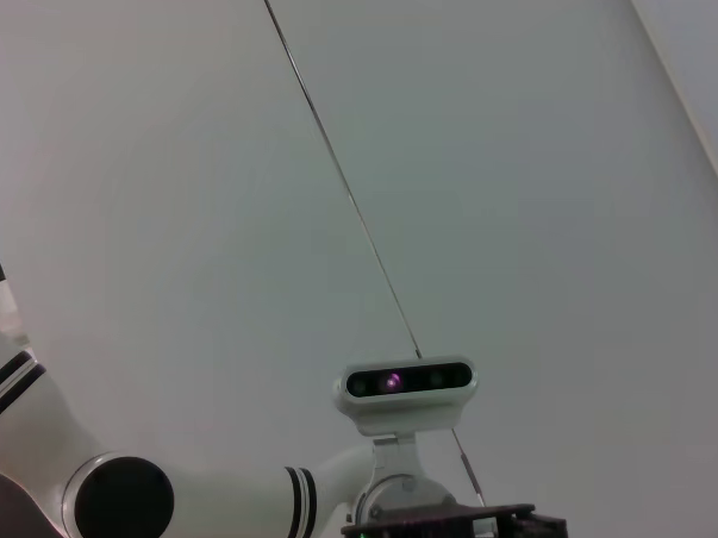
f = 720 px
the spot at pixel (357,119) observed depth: 812 mm
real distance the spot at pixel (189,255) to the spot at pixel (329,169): 184 mm
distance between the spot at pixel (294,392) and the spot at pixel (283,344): 54 mm
